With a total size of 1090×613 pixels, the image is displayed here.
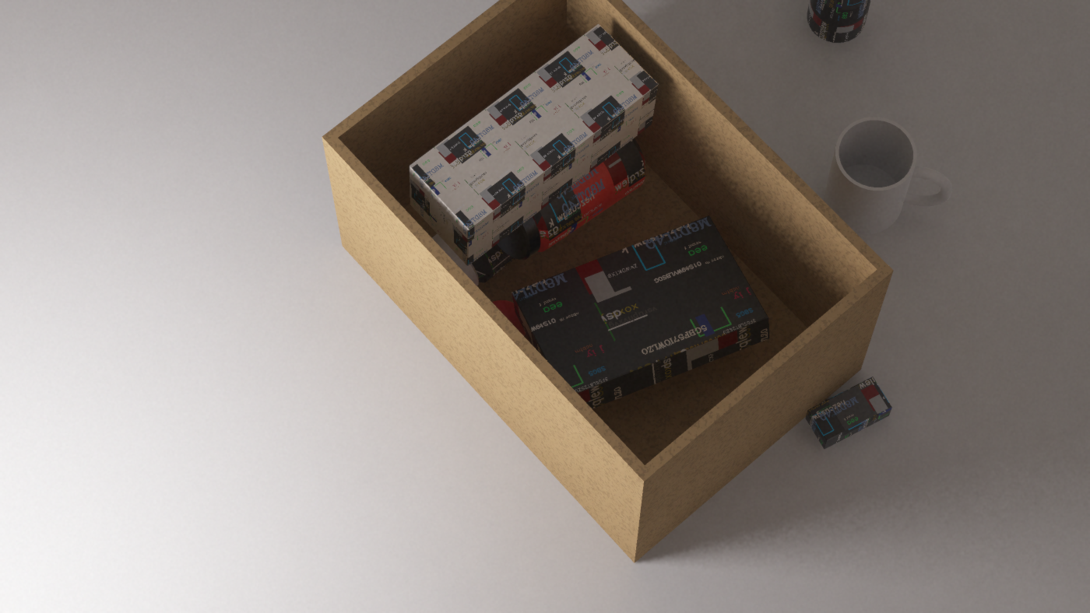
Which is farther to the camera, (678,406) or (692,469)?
(678,406)

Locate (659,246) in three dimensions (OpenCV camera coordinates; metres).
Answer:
(0.096, -0.050, 2.146)

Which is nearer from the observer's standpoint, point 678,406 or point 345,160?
point 345,160

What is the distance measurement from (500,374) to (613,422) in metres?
0.143

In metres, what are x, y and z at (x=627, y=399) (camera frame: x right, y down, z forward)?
(0.070, 0.079, 2.172)

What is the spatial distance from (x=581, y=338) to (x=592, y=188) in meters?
0.125

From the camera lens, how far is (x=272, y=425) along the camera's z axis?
2.166 m

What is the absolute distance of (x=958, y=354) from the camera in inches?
86.22

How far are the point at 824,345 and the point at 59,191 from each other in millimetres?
701

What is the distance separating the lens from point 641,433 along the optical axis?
7.087ft

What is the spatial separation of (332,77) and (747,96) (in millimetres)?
371

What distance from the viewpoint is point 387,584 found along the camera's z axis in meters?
2.114

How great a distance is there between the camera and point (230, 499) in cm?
214.2

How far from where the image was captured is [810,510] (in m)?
2.138

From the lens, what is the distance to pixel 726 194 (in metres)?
2.141

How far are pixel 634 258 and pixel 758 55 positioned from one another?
10.54 inches

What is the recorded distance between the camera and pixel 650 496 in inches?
77.67

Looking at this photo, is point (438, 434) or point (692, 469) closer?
point (692, 469)

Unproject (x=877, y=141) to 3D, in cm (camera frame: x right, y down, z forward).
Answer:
(28.7, -14.3, 220.6)

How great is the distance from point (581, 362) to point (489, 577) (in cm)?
19.6

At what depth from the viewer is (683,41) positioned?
230.2 cm
